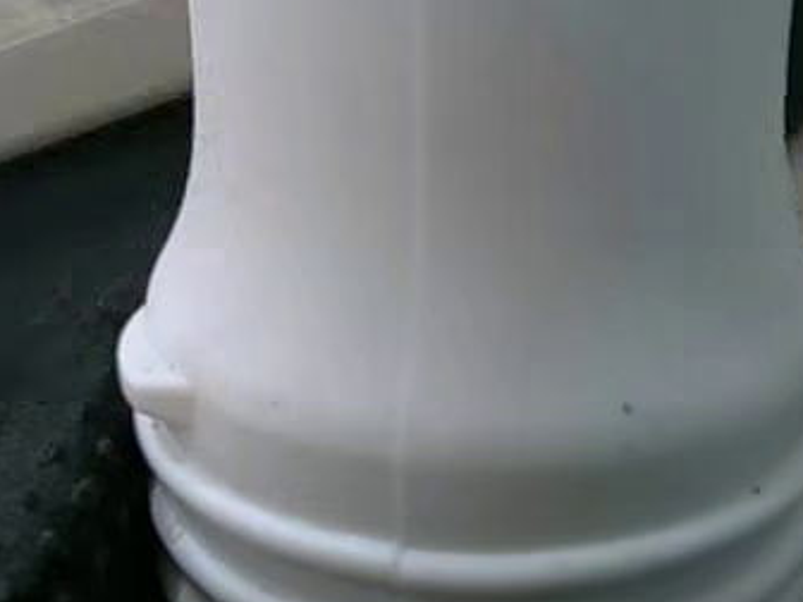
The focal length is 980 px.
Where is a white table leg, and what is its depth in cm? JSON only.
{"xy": [486, 115], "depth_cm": 5.6}
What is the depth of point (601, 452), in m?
0.06
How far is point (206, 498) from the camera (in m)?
0.06
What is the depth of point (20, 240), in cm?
23.7
